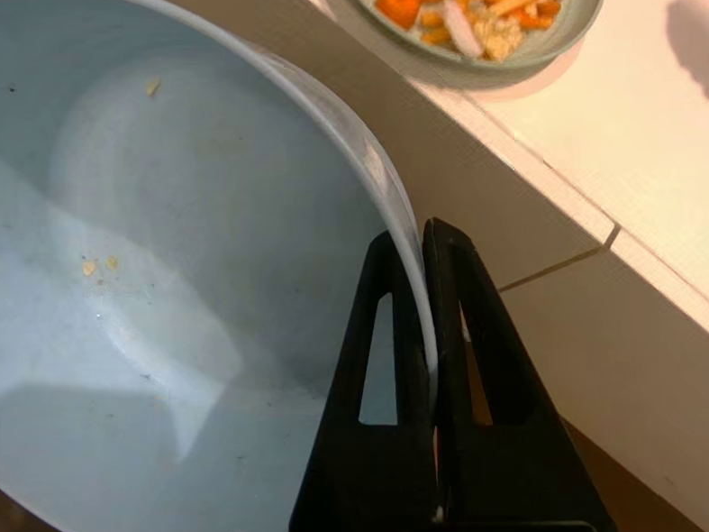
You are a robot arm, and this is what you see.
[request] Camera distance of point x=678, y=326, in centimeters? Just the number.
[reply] 37.9
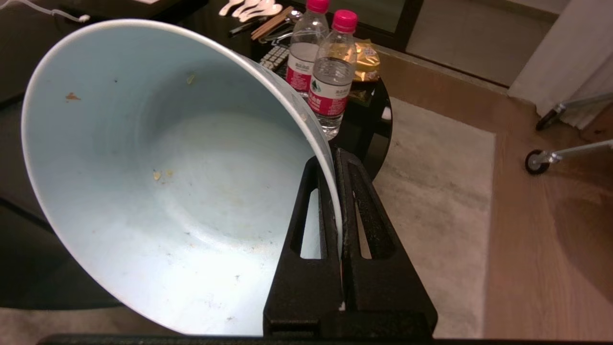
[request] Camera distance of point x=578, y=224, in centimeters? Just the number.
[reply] 109.2
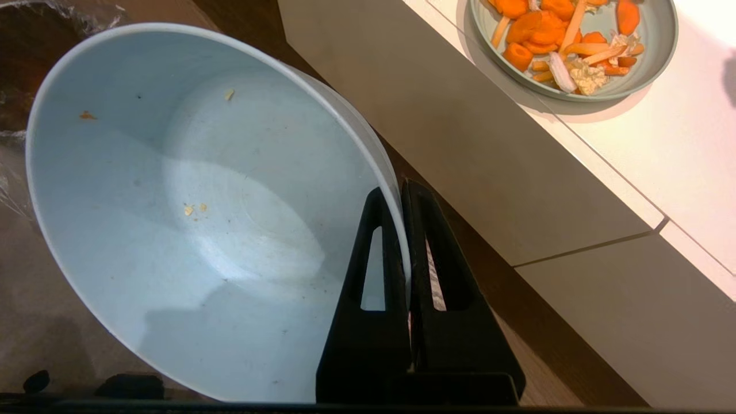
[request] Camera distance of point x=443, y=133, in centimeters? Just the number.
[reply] 48.5
